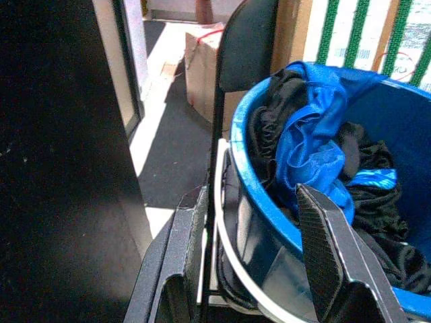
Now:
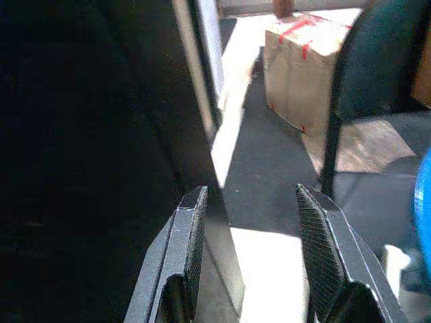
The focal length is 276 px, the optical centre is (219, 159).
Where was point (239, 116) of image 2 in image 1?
[161, 109]
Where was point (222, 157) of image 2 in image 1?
[142, 145]
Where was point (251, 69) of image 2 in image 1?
[175, 69]
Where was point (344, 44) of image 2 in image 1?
[223, 35]
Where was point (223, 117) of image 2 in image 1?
[144, 108]
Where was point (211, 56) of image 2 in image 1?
[134, 47]
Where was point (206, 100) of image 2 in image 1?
[126, 89]
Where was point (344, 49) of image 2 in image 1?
[223, 38]
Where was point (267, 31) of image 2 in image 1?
[187, 34]
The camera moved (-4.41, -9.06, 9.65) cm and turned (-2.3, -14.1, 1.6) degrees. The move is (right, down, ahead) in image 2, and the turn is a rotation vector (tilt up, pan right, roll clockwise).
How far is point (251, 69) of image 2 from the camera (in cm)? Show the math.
In image 1: (175, 69)
Lens distortion: small
With the camera's turn undone = (175, 69) rotated by (2.3, 14.1, -1.6) degrees = (241, 58)
Parallax in y = 58 − 69 = -11 px
Pixels from centre = 58 − 159 = -101 px
Depth = (focal length × move down − pixels from centre × move ahead) ÷ parallax = (276 × (-9.06) − (-101) × 9.65) ÷ (-11) = (-2500.56 − (-974.65)) ÷ (-11) = -1525.91 ÷ (-11) = 138.7 cm
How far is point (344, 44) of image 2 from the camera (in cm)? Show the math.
In image 1: (223, 35)
Lens distortion: small
With the camera's turn undone = (223, 35) rotated by (2.3, 14.1, -1.6) degrees = (289, 16)
Parallax in x = 289 − 344 = -55 px
Pixels from centre = 289 − 219 = 70 px
Depth = (focal length × move right − pixels from centre × move ahead) ÷ parallax = (276 × (-4.41) − 70 × 9.65) ÷ (-55) = (-1217.16 − 675.5) ÷ (-55) = -1892.66 ÷ (-55) = 34.4 cm
